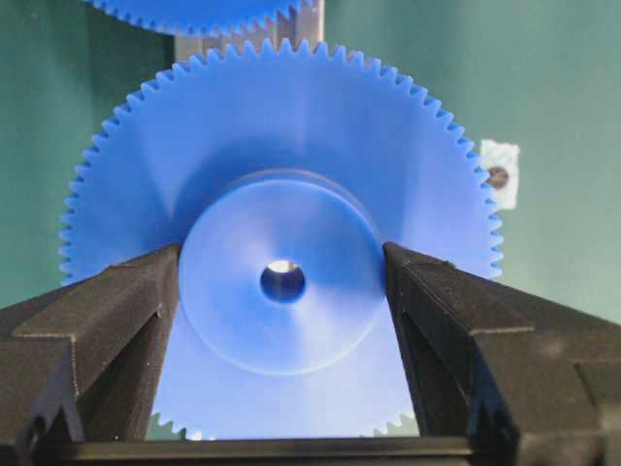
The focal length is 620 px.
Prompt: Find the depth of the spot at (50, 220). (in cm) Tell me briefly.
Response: Measured from the camera, the spot at (50, 220) is 29.0 centimeters away.

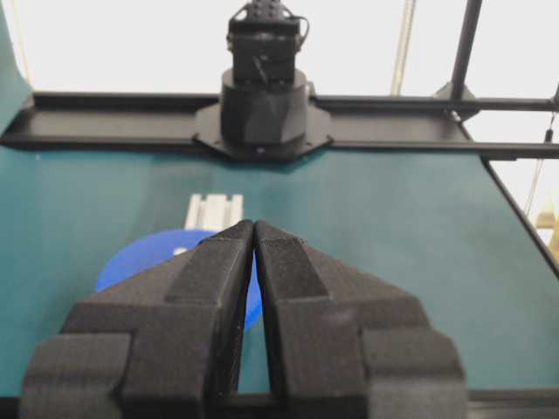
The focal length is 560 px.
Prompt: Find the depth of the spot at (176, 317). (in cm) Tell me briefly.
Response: Measured from the camera, the spot at (176, 317) is 9.2 centimeters away.

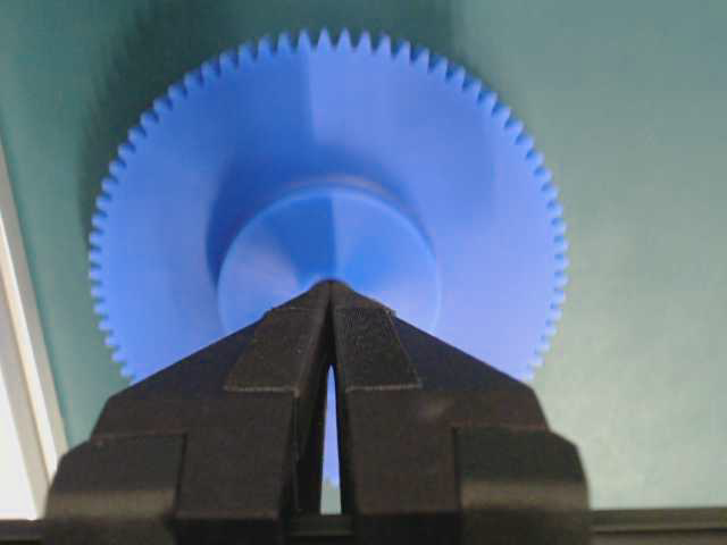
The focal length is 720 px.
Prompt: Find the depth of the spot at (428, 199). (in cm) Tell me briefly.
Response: Measured from the camera, the spot at (428, 199) is 18.0 centimeters away.

